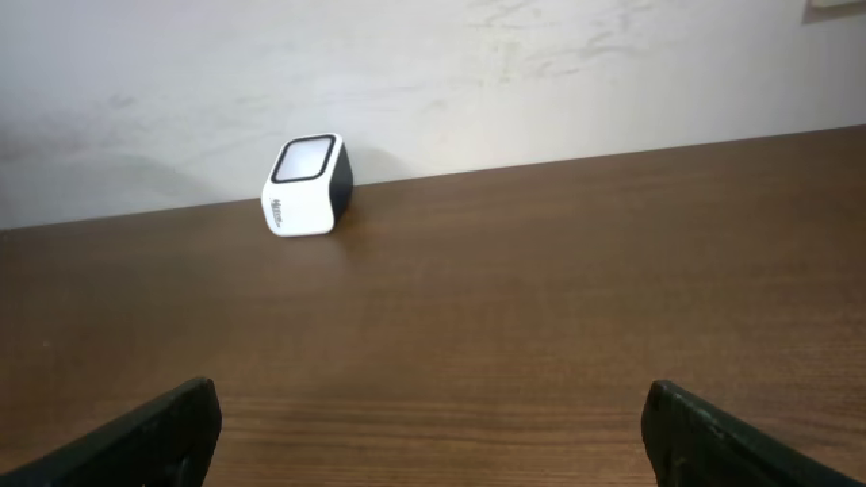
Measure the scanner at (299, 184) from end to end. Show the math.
Physical size ≈ 11.2 cm
Endpoints: (264, 184), (352, 184)
Size in pixels = 352 - 264 = 88 px
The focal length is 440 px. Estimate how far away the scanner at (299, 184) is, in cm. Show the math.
Depth = focal length × physical size / size in pixels = 440 × 11.2 / 88 = 56.0 cm
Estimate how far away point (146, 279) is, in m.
0.53
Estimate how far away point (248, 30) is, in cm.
56.0
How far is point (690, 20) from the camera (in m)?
0.49
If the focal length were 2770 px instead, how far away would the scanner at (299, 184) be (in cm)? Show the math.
Depth = focal length × physical size / size in pixels = 2770 × 11.2 / 88 = 352.5 cm
